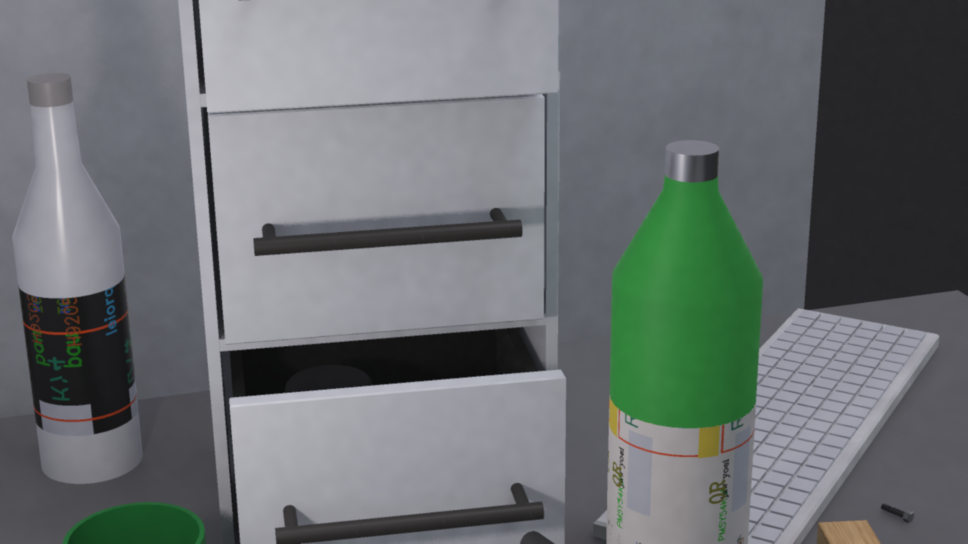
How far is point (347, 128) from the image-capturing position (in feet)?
3.126

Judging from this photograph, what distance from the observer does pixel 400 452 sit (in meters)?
0.965

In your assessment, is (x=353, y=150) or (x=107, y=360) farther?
(x=107, y=360)

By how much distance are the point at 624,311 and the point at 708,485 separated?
0.381ft

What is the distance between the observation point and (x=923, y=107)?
447.4 cm

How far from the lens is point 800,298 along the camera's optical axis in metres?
1.846

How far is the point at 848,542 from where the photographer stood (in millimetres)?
1021

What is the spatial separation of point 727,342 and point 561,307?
865 mm

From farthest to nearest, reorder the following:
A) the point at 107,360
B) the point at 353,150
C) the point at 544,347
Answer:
1. the point at 107,360
2. the point at 544,347
3. the point at 353,150

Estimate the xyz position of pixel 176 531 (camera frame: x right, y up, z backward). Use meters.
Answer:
(-0.190, -0.161, -0.972)

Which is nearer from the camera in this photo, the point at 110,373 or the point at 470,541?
the point at 470,541

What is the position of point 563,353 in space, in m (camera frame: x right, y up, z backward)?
(0.070, -0.072, -1.383)

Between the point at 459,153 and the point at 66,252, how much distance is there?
316mm

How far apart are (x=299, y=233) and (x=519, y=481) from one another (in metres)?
0.208

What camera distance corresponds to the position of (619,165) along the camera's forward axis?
5.631 ft

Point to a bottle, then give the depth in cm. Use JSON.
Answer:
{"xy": [74, 304], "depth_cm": 112.2}

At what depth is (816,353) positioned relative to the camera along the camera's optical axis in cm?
133.6

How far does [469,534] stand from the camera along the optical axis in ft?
3.263
